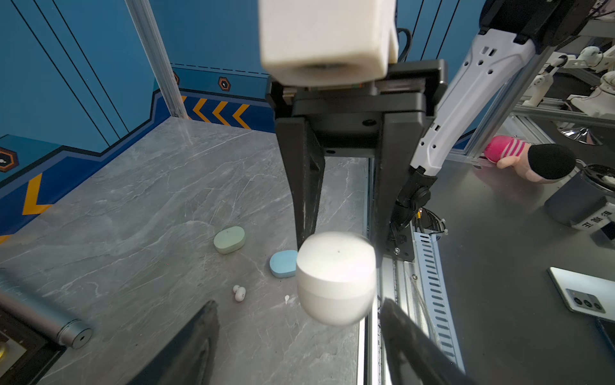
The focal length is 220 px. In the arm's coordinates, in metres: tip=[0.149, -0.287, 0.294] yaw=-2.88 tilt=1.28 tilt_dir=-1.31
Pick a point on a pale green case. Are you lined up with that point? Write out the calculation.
Pale green case: at (229, 239)
Going straight down, the gripper lands: below the image
Offset right in the image ≈ -0.128 m
Offset up in the image ≈ 0.208 m
Image right, in the arm's axes = (cos(yaw), sin(yaw)) = (cos(-2.88), sin(-2.88)) = (-0.966, -0.259)
Image up, in the arm's axes = (-sin(yaw), cos(yaw)) = (0.259, -0.966)
Move = offset right × image right + offset up × image up = -0.128 × (-0.966, -0.259) + 0.208 × (0.259, -0.966) = (0.178, -0.168) m
Goal = tip + move = (0.149, -0.287) + (0.178, -0.168) = (0.327, -0.455) m
Distance to move = √(0.178² + (-0.168)²) = 0.245 m
Lined up (within 0.02 m)? 0.245 ≥ 0.02, so no
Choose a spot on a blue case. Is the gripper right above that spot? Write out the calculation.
Blue case: at (282, 263)
Going straight down, the gripper lands: below the image
Offset right in the image ≈ -0.024 m
Offset up in the image ≈ 0.163 m
Image right, in the arm's axes = (cos(yaw), sin(yaw)) = (cos(-2.88), sin(-2.88)) = (-0.966, -0.259)
Image up, in the arm's axes = (-sin(yaw), cos(yaw)) = (0.259, -0.966)
Move = offset right × image right + offset up × image up = -0.024 × (-0.966, -0.259) + 0.163 × (0.259, -0.966) = (0.065, -0.151) m
Goal = tip + move = (0.149, -0.287) + (0.065, -0.151) = (0.214, -0.438) m
Distance to move = √(0.065² + (-0.151)²) = 0.164 m
Lined up (within 0.02 m)? 0.164 ≥ 0.02, so no
